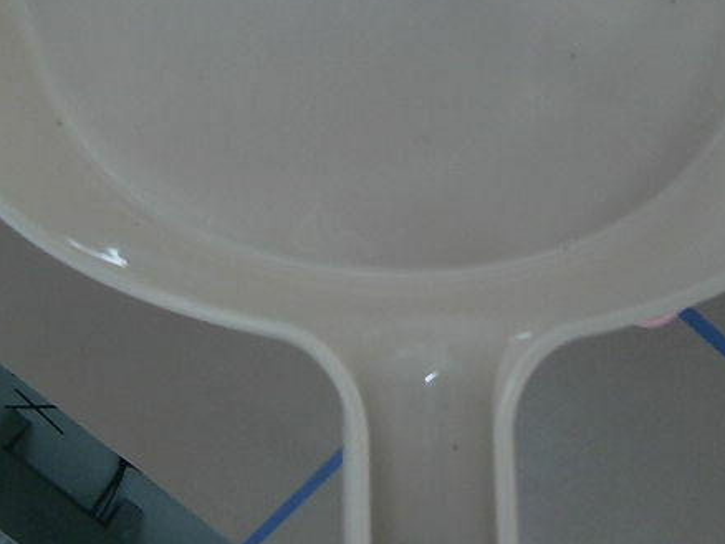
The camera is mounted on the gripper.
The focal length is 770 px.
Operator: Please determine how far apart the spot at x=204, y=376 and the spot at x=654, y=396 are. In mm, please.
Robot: 324
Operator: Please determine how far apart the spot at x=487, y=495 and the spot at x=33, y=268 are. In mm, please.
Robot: 505
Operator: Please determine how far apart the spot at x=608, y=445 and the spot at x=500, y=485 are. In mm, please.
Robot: 412
